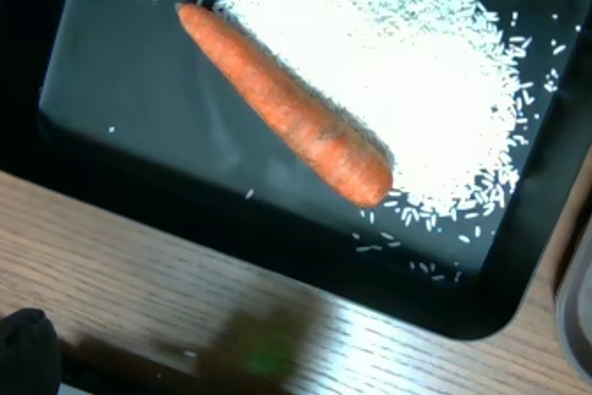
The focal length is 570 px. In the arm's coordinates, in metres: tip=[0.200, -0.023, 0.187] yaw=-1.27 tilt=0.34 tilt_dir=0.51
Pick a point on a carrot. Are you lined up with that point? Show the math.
Carrot: at (321, 136)
Where the gripper would land: (348, 161)
Gap right in the picture ≈ -0.013 m
Gap up in the picture ≈ 0.012 m
Picture right, in the arm's axes = (cos(yaw), sin(yaw)) = (cos(-1.27), sin(-1.27)) = (0.296, -0.955)
Picture up, in the arm's axes = (-sin(yaw), cos(yaw)) = (0.955, 0.296)
Move = gap right × picture right + gap up × picture up = -0.013 × (0.296, -0.955) + 0.012 × (0.955, 0.296) = (0.008, 0.016) m
New position = tip + move = (0.200, -0.023) + (0.008, 0.016) = (0.208, -0.007) m
Length of the move = √(0.008² + 0.016²) = 0.018 m
Lined up (within 0.02 m)? 0.018 < 0.02, so yes
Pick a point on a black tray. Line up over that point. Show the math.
Black tray: at (97, 127)
Where the gripper would land: (348, 161)
Gap right in the picture ≈ -0.134 m
Gap up in the picture ≈ 0.011 m
Picture right, in the arm's axes = (cos(yaw), sin(yaw)) = (cos(-1.27), sin(-1.27)) = (0.296, -0.955)
Picture up, in the arm's axes = (-sin(yaw), cos(yaw)) = (0.955, 0.296)
Move = gap right × picture right + gap up × picture up = -0.134 × (0.296, -0.955) + 0.011 × (0.955, 0.296) = (-0.029, 0.131) m
New position = tip + move = (0.200, -0.023) + (-0.029, 0.131) = (0.171, 0.108) m
Length of the move = √((-0.029)² + 0.131²) = 0.134 m
Lined up before moving (within 0.02 m)? 0.134 ≥ 0.02, so no
